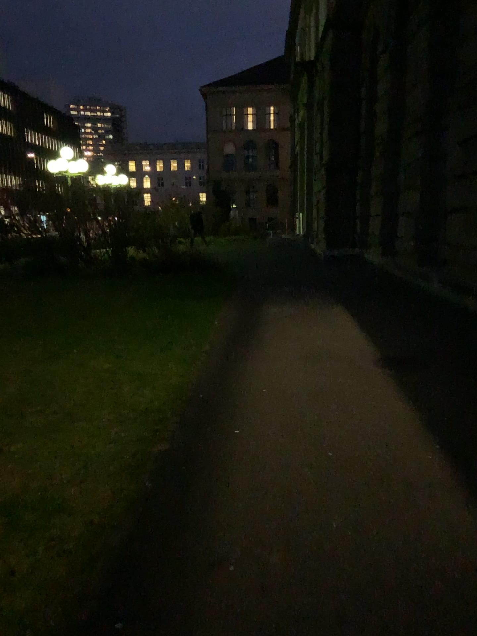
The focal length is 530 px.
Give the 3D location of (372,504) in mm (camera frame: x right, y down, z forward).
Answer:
(679, 970, 2645)

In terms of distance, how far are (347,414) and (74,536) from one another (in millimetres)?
2048

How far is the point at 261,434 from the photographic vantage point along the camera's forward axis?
3.49 metres

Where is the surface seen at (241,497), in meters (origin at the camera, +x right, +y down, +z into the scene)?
(0.02, 0.97, 2.75)

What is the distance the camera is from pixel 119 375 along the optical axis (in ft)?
15.3

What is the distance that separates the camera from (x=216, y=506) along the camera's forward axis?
267 centimetres

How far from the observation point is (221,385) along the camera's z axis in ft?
14.6

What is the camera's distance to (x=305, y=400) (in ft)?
13.3

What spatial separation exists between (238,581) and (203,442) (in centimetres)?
131

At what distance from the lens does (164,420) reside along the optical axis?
148 inches

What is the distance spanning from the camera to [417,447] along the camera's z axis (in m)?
3.21

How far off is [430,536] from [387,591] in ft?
1.42

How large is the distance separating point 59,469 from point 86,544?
751 mm

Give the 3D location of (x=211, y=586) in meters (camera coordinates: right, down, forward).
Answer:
(-0.11, 1.11, 2.12)

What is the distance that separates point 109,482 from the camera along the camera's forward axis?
293 centimetres

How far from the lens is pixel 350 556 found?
2266mm
